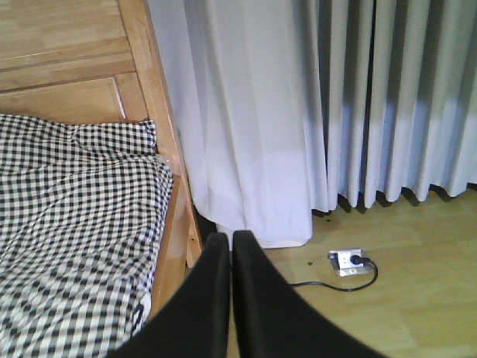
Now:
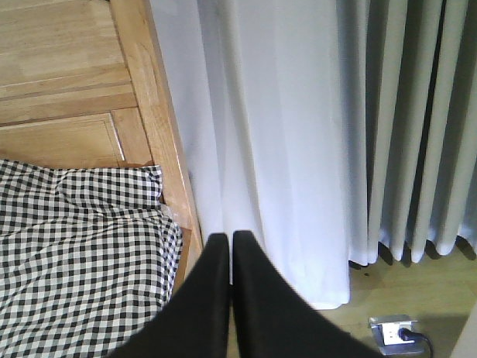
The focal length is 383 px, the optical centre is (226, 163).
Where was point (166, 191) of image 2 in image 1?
[159, 142]
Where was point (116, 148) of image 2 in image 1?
[118, 106]
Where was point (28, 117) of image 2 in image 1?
[47, 81]
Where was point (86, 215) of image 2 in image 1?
[96, 158]
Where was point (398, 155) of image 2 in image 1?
[349, 116]
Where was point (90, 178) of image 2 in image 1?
[99, 130]
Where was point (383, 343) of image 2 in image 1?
[338, 267]
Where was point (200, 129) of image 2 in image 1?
[185, 93]
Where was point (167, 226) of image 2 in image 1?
[161, 168]
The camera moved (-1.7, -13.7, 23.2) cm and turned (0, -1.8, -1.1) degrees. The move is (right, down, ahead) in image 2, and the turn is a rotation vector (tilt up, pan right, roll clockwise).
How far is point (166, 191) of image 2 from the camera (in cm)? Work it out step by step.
Match in image 1: (159, 142)
Lens distortion: small
Without the rotation = (159, 142) rotated by (0, 1.8, 1.1) degrees = (172, 141)
Shift in y = 141 − 191 = -50 px
Pixels from centre = 141 − 163 = -22 px
Depth = (focal length × move down − pixels from centre × move ahead) ÷ shift = (383 × (-13.7) − (-22) × 23.2) ÷ (-50) = (-5247.1 − (-510.4)) ÷ (-50) = -4736.7 ÷ (-50) = 94.7 cm
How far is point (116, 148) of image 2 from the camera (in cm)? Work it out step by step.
Match in image 1: (118, 106)
Lens distortion: small
Without the rotation = (118, 106) rotated by (0, 1.8, 1.1) degrees = (132, 105)
Shift in y = 105 − 148 = -43 px
Pixels from centre = 105 − 163 = -58 px
Depth = (focal length × move down − pixels from centre × move ahead) ÷ shift = (383 × (-13.7) − (-58) × 23.2) ÷ (-43) = (-5247.1 − (-1345.6)) ÷ (-43) = -3901.5 ÷ (-43) = 90.7 cm
